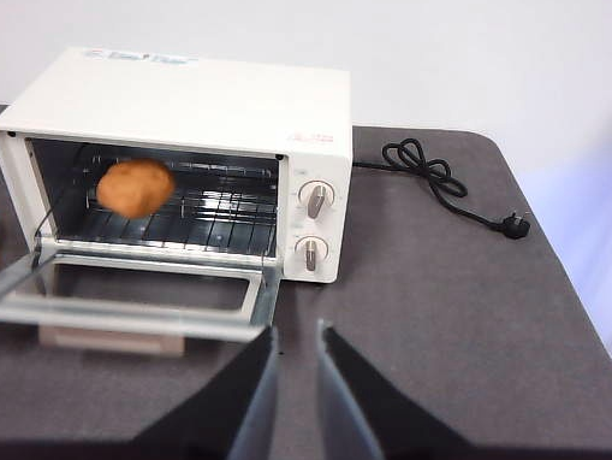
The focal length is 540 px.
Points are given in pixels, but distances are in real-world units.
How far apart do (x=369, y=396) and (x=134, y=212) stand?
20.91 inches

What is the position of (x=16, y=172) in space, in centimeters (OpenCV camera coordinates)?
(-30.1, -5.9, 56.6)

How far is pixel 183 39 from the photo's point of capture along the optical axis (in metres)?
0.913

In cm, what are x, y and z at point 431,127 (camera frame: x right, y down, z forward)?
(23.7, -19.6, 103.2)

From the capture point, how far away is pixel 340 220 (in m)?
0.588

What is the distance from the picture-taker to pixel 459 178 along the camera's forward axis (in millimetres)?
907

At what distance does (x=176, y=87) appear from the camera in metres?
0.620

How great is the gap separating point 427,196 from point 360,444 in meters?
0.796

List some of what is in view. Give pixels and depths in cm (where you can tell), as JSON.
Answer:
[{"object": "Toshiba toaster oven", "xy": [200, 104], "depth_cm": 59.3}, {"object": "wire rack", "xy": [212, 217]}]

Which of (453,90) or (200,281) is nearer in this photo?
(200,281)

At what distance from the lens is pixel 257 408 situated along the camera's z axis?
0.314ft

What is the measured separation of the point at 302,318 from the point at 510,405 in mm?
241

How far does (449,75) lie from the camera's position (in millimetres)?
965

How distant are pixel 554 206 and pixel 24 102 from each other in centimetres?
102.6

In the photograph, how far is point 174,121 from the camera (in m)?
0.560

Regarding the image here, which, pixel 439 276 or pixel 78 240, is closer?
pixel 78 240

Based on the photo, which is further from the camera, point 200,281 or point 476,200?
point 476,200

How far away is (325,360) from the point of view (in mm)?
115
